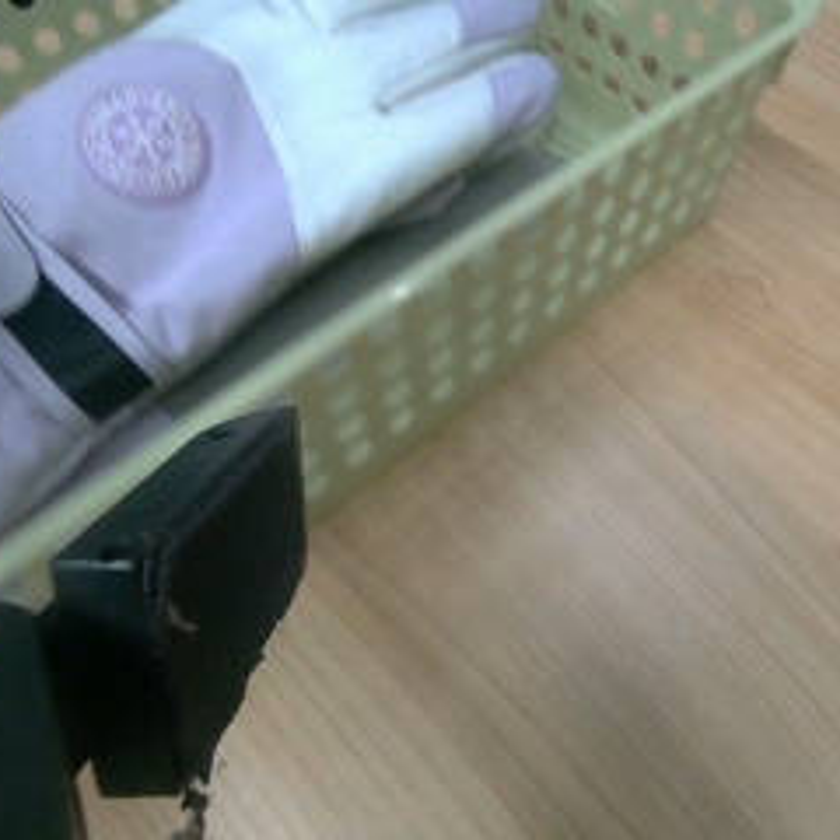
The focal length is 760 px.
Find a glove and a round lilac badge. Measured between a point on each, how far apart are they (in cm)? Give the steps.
Glove: pixel (33, 271), depth ≈ 17.7 cm
Round lilac badge: pixel (141, 134), depth ≈ 19.2 cm
Gap in the image plane ≈ 4.2 cm
Depth gap = 19.2 − 17.7 = 1.5 cm
Distance = √(gap in the image plane² + depth gap²) = √(4.2² + 1.5²) = 4.5 cm
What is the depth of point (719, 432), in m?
0.24
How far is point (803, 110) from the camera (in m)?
0.31
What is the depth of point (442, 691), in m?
0.20
